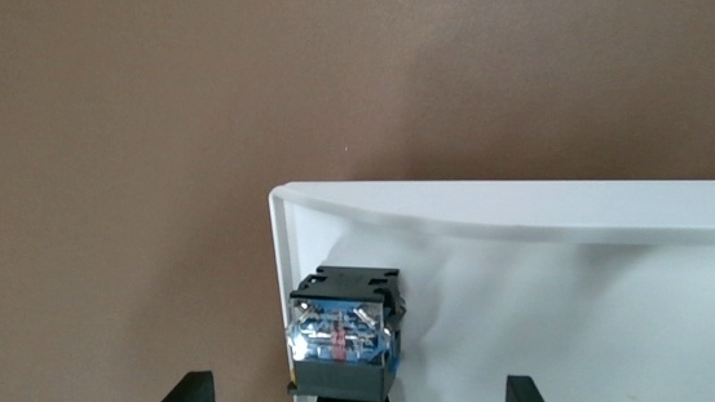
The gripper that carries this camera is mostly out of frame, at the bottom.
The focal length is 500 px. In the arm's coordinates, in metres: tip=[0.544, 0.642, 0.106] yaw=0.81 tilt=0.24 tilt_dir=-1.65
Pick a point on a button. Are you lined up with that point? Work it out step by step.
Button: pixel (349, 345)
Spot straight below the gripper: (383, 341)
Error right in the picture ≈ -0.014 m
Error up in the picture ≈ -0.003 m
Picture right, in the arm's axes = (cos(yaw), sin(yaw)) = (cos(0.81), sin(0.81)) = (0.689, 0.724)
Picture up, in the arm's axes = (-sin(yaw), cos(yaw)) = (-0.724, 0.689)
Move = error right · picture right + error up · picture up = -0.014 · (0.689, 0.724) + (-0.003) · (-0.724, 0.689) = (-0.007, -0.012) m
Target = tip + move = (0.544, 0.642) + (-0.007, -0.012) = (0.537, 0.630) m
Length of the move = √((-0.007)² + (-0.012)²) = 0.014 m
Lined up (within 0.02 m)? 0.014 < 0.02, so yes
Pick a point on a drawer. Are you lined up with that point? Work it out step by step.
Drawer: pixel (627, 281)
Spot straight below the gripper: (383, 341)
Error right in the picture ≈ 0.094 m
Error up in the picture ≈ 0.017 m
Picture right, in the arm's axes = (cos(yaw), sin(yaw)) = (cos(0.81), sin(0.81)) = (0.689, 0.724)
Picture up, in the arm's axes = (-sin(yaw), cos(yaw)) = (-0.724, 0.689)
Move = error right · picture right + error up · picture up = 0.094 · (0.689, 0.724) + 0.017 · (-0.724, 0.689) = (0.052, 0.080) m
Target = tip + move = (0.544, 0.642) + (0.052, 0.080) = (0.596, 0.722) m
Length of the move = √(0.052² + 0.080²) = 0.095 m
Lined up (within 0.02 m)? 0.095 ≥ 0.02, so no
